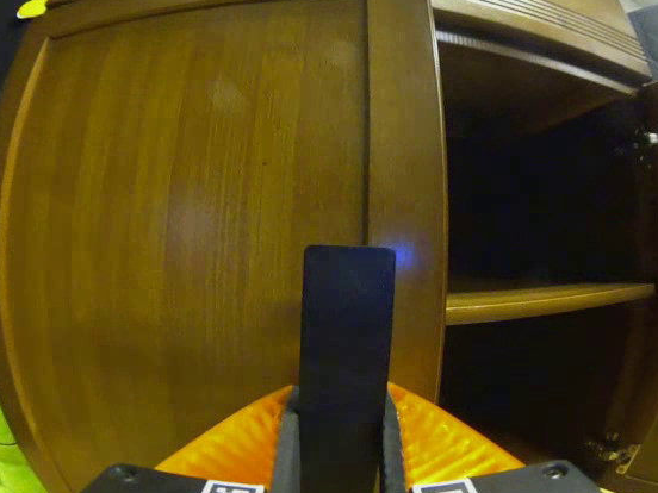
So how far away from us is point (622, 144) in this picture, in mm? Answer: 308mm.
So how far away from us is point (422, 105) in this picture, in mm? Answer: 166mm.
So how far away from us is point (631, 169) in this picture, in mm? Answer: 301mm.
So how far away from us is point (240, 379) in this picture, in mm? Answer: 173mm.
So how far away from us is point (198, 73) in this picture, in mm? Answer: 173mm.
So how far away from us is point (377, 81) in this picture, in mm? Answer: 167mm.
